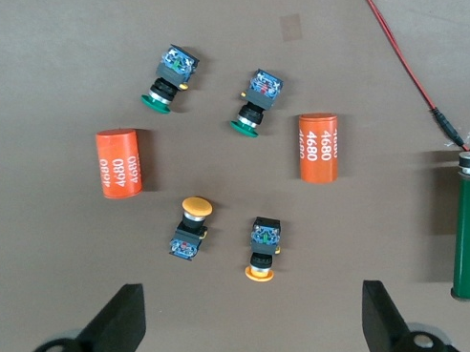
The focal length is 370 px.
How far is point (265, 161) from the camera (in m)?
0.484
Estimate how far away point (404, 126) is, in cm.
46.5
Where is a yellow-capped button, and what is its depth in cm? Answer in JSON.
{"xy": [196, 206], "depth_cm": 47.7}
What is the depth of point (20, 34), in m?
0.454
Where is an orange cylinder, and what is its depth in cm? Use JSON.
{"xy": [117, 144], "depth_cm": 44.5}
